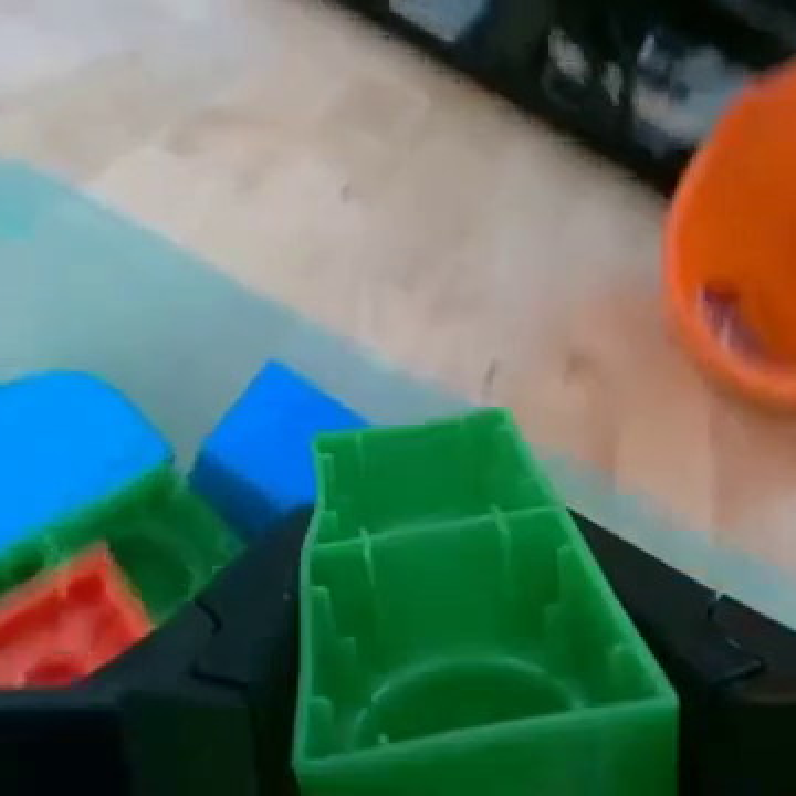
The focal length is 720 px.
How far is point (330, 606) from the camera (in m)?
0.081
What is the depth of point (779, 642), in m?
0.064
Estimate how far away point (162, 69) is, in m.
0.342
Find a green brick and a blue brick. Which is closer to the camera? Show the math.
Green brick: at (489, 693), depth ≈ 8.1 cm
Blue brick: at (253, 474), depth ≈ 15.4 cm
Comparison: 8.1 < 15.4
Closer: green brick
